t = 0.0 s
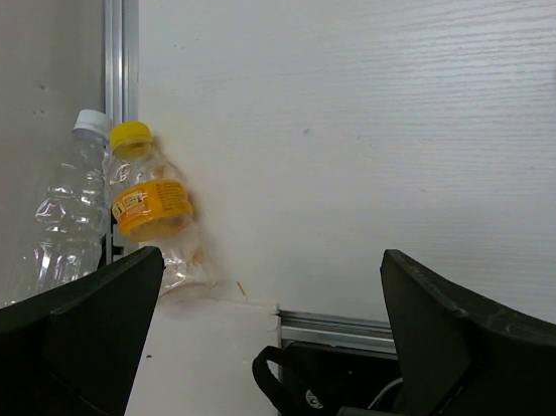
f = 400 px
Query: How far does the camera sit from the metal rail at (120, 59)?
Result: roughly 0.384 m
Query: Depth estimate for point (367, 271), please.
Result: roughly 0.272 m
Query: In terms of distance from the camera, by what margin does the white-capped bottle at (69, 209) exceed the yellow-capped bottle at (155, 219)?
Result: roughly 0.102 m
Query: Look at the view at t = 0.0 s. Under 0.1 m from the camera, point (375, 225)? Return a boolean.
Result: false
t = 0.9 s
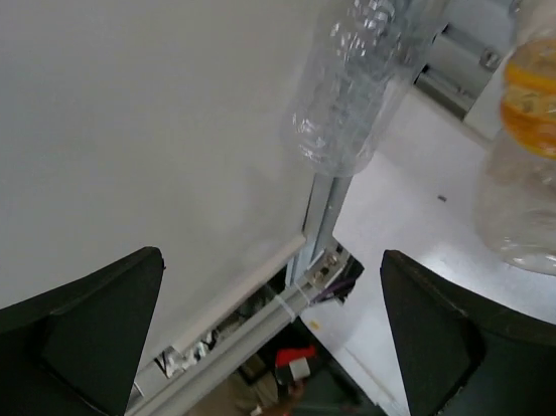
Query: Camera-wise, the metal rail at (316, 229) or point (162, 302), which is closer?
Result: point (162, 302)
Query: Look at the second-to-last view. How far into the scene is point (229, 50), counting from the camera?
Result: roughly 0.308 m
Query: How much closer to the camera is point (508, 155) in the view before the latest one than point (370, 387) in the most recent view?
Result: 0.434 m
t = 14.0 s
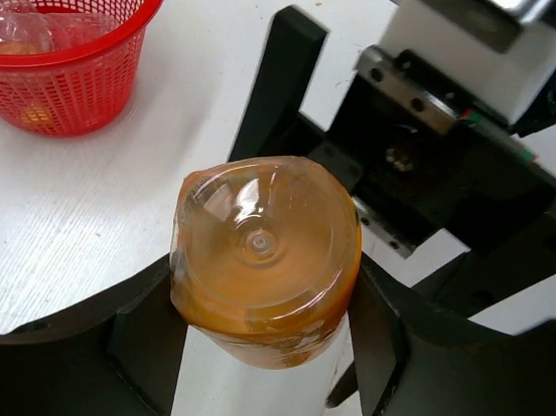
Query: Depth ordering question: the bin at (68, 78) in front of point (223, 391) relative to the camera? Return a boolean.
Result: true
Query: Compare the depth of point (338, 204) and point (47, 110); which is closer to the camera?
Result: point (338, 204)
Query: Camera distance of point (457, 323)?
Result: roughly 0.077 m
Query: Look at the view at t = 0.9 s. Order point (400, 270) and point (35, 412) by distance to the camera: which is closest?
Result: point (35, 412)
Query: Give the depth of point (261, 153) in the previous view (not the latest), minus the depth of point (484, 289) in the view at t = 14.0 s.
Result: 0.142 m
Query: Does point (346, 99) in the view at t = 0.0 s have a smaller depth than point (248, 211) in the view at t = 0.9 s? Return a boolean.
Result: true
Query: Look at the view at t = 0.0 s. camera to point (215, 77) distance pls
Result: roughly 0.313 m
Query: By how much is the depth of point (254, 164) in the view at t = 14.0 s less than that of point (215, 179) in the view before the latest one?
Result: 0.142 m
